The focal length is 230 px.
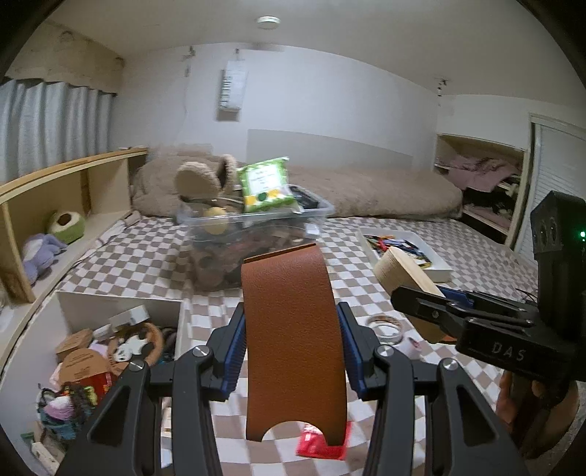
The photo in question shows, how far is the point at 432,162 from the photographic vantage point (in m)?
1.435

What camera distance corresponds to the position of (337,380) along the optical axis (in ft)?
0.291

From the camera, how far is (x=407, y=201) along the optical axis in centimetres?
109.2

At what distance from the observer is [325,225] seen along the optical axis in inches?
38.94

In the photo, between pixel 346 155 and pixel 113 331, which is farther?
pixel 346 155

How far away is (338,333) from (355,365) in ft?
0.070

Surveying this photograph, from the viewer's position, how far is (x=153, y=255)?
60.1 centimetres

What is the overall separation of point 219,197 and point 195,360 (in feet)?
1.438

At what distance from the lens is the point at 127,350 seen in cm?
22.1

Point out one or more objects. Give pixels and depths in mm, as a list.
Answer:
- brown leather strip (293, 330): 98 mm
- white container (121, 304): 274 mm

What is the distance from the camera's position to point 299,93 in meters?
1.072

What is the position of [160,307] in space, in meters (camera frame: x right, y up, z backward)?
(-0.199, -0.085, -0.297)

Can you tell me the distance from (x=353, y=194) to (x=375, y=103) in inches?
28.80

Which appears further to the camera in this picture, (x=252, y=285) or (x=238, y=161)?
(x=238, y=161)

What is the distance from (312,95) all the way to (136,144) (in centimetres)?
107.4

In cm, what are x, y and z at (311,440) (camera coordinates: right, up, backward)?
(2.8, -24.9, -21.8)

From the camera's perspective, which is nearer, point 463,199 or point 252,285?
point 252,285

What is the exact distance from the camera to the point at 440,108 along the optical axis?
1202mm
